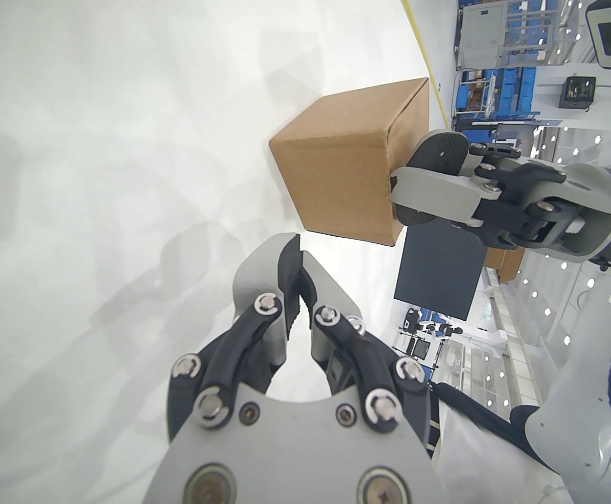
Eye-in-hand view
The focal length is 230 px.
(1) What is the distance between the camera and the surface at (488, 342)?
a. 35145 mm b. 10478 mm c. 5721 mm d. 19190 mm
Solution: c
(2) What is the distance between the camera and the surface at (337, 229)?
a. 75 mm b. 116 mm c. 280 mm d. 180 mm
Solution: d
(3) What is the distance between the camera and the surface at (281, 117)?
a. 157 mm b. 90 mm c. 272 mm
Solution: a
